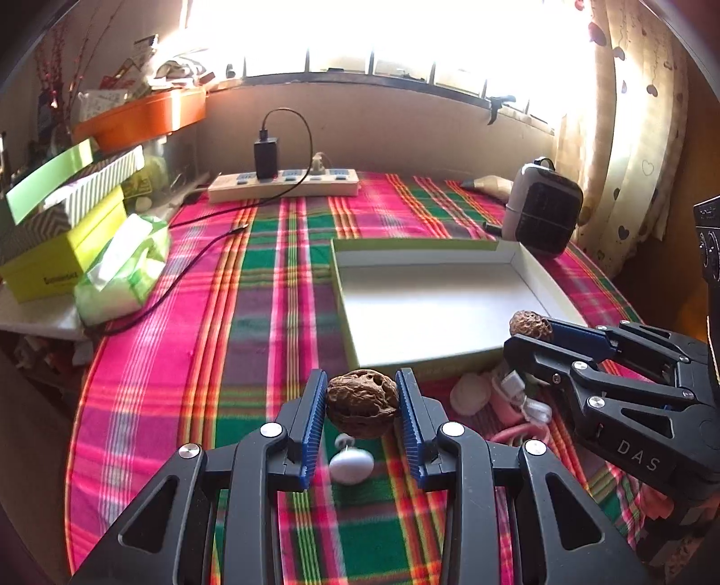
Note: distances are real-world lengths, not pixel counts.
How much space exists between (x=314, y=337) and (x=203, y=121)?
56.7 centimetres

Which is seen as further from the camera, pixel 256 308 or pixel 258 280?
pixel 258 280

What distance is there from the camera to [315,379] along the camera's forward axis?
10.7cm

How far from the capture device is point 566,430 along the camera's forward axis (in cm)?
17.0

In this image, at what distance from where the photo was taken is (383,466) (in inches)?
6.07

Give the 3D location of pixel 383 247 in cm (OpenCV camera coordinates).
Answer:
(2.4, -6.1, 28.0)

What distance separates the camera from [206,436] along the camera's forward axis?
0.15 meters

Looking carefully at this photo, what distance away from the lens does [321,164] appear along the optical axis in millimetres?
433

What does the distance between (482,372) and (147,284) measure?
0.32 metres

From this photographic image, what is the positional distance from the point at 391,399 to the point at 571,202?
1.273ft

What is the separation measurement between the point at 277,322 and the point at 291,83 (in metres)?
0.53

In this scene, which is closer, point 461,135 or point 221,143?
point 221,143

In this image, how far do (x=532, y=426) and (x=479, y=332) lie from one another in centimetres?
10.5

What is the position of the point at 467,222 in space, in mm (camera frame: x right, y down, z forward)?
(174, -135, 411)

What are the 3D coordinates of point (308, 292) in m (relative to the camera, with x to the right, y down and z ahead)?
(-0.048, -0.013, 0.258)

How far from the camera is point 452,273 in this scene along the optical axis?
0.30 meters

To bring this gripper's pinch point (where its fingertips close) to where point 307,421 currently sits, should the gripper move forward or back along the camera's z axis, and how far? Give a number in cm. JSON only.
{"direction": "back", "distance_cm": 4.8}

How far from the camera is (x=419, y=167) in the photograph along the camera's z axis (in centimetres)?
59.5

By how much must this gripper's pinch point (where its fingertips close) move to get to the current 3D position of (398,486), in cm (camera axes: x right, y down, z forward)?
(2.4, 7.7, 1.4)

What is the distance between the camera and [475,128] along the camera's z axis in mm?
524

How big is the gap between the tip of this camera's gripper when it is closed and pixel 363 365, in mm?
33

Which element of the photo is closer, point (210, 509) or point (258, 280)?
point (210, 509)

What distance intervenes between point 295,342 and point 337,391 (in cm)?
12.3

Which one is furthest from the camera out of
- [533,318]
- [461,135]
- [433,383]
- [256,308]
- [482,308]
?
[461,135]

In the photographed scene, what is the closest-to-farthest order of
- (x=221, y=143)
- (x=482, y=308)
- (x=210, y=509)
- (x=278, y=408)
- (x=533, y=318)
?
(x=210, y=509), (x=533, y=318), (x=278, y=408), (x=482, y=308), (x=221, y=143)

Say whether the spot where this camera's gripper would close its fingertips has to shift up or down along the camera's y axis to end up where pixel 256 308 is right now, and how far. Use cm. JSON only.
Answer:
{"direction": "up", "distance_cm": 3.2}

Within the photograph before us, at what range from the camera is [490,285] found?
29.1 cm
